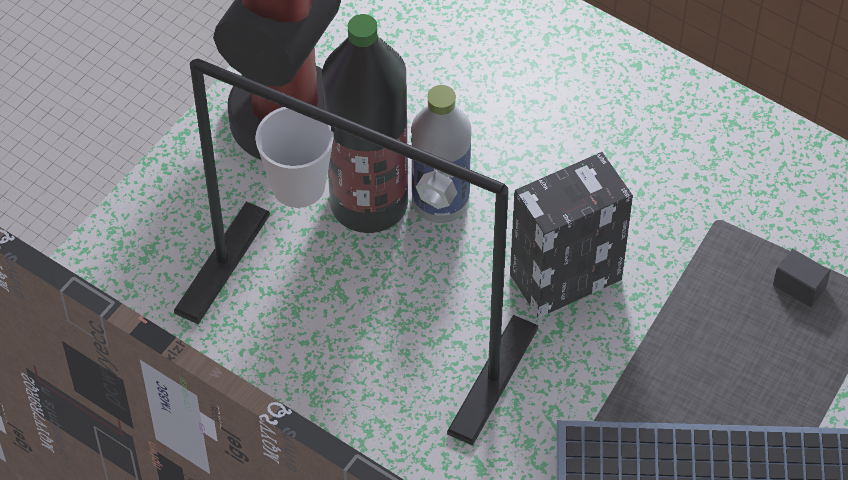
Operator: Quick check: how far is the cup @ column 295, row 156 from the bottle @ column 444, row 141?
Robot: Roughly 23 centimeters.
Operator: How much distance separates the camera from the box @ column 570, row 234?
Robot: Roughly 240 centimeters.
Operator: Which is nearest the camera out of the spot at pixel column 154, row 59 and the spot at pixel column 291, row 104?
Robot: The spot at pixel column 291, row 104.
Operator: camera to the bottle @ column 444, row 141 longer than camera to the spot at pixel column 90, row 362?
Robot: Yes.
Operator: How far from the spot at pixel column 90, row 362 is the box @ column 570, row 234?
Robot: Roughly 61 centimeters.
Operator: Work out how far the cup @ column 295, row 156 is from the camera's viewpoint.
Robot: Roughly 229 centimeters.
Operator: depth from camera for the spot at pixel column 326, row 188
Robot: Roughly 260 centimeters.
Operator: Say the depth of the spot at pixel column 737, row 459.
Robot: Roughly 239 centimeters.
